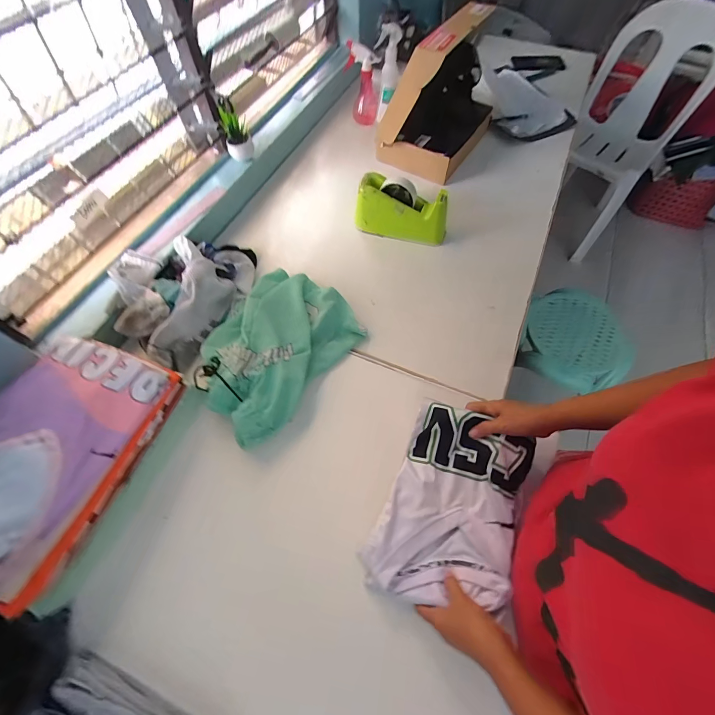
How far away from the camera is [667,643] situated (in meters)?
0.200

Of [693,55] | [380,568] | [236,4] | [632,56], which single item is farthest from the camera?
[632,56]

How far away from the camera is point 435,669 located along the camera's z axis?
63.0 centimetres

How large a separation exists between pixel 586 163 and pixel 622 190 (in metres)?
0.182

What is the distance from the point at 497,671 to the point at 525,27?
2.382 m

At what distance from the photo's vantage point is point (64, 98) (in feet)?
2.574

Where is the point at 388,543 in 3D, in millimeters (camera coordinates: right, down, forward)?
(43, 257, 487)

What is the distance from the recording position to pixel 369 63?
0.960 m

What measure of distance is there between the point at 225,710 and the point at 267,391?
47.3 centimetres

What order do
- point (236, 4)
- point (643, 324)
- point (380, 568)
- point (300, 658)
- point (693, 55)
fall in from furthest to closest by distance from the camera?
point (643, 324)
point (693, 55)
point (236, 4)
point (300, 658)
point (380, 568)

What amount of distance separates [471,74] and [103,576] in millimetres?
1223

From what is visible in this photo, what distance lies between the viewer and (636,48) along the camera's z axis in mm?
1493

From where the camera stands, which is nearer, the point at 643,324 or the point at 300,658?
the point at 300,658

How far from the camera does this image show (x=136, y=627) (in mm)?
531

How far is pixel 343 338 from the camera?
661 mm

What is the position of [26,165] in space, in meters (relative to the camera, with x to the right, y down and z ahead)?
(-0.562, -0.325, 0.597)

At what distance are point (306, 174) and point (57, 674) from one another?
1.295 meters

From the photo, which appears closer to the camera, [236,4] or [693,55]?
[236,4]

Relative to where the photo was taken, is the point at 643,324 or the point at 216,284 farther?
the point at 643,324

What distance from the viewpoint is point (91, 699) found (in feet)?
1.307

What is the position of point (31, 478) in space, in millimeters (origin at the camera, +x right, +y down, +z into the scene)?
(-395, 146, 427)

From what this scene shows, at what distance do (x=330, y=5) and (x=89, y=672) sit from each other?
5.648ft

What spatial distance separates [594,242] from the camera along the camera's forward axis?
153.9cm
